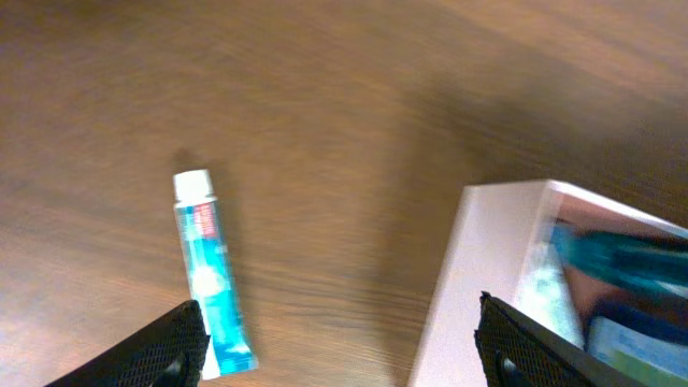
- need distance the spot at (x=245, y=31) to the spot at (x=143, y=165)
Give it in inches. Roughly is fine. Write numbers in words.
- five inches
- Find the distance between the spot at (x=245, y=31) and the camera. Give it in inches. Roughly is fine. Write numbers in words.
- ten inches
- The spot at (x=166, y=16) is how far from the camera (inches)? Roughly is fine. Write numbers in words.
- ten inches
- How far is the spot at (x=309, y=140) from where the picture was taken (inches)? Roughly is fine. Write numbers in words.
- eleven inches
